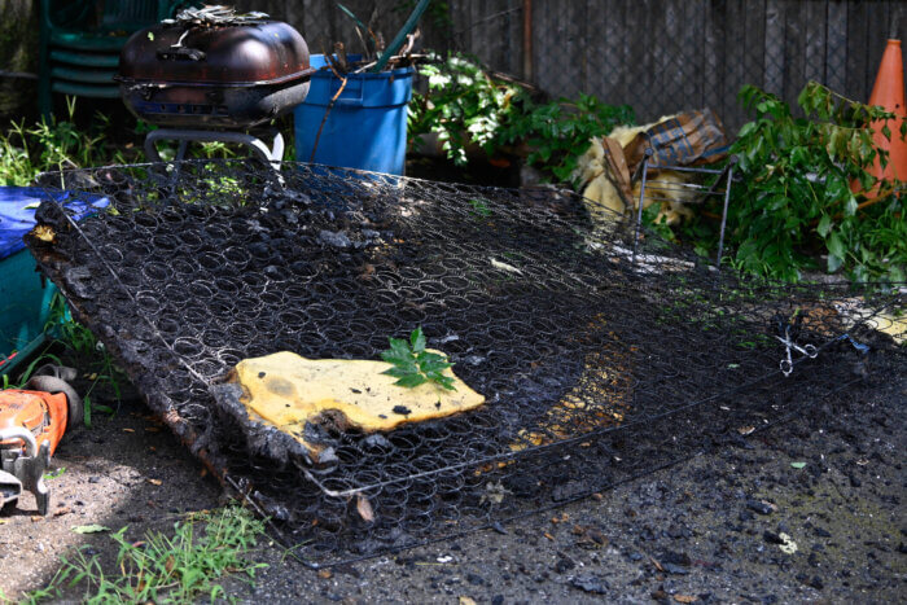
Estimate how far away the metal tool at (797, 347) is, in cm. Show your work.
Edge pixels: (784, 327), (817, 357)
True size across the line of sight ≈ 18.5 cm
Apparent size = √((817 - 784)² + (357 - 327)²) = 45 px
Focal length ≈ 940 px
Distance = focal length × true size / apparent size = 940 × 18.5 / 45 = 386.4 cm
